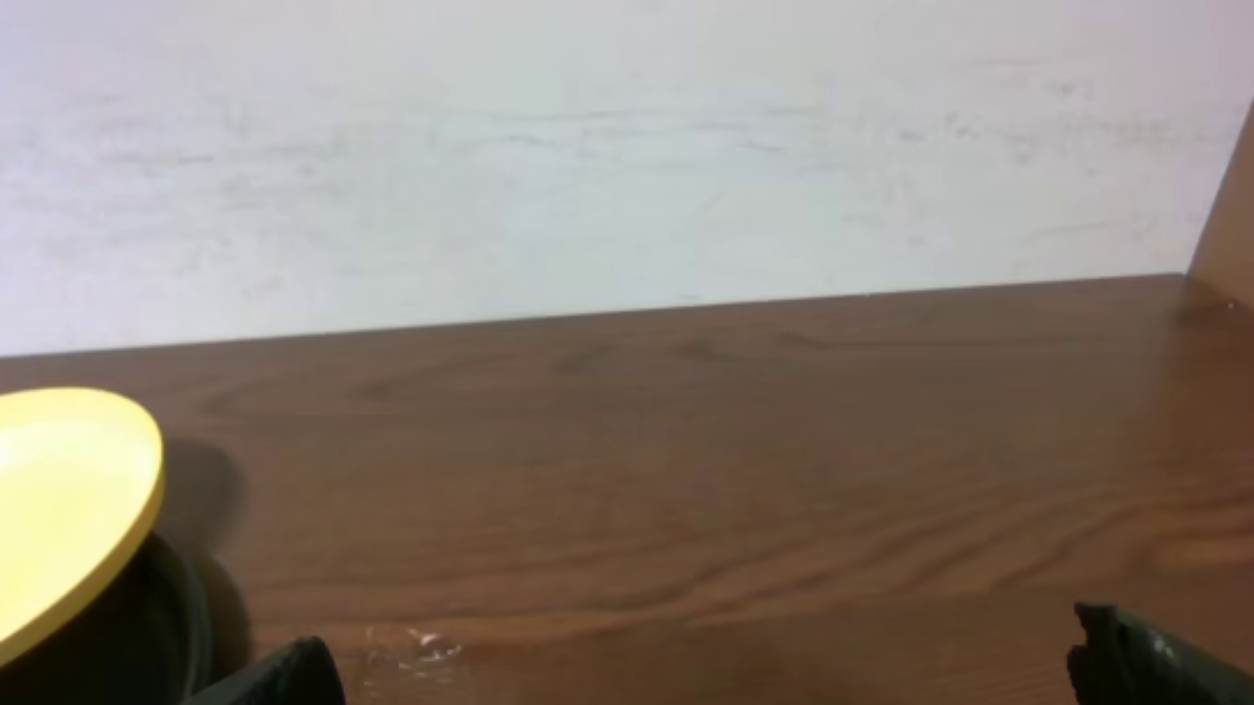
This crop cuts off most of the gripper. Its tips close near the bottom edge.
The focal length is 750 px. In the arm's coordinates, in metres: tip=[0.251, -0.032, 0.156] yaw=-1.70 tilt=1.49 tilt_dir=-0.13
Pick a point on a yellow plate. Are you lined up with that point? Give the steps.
Yellow plate: at (40, 519)
Where the gripper would land if it went straight down: below the image
Error right in the image: about -0.317 m
Error up in the image: about 0.219 m
Image right, in the arm's axes = (cos(yaw), sin(yaw)) = (cos(-1.70), sin(-1.70)) = (-0.129, -0.992)
Image up, in the arm's axes = (-sin(yaw), cos(yaw)) = (0.992, -0.129)
Move = error right * image right + error up * image up = -0.317 * (-0.129, -0.992) + 0.219 * (0.992, -0.129) = (0.258, 0.286) m
New position = tip + move = (0.251, -0.032) + (0.258, 0.286) = (0.509, 0.254) m
Distance to move = sqrt(0.258^2 + 0.286^2) = 0.385 m
Lined up (within 0.02 m)? 0.385 >= 0.02, so no
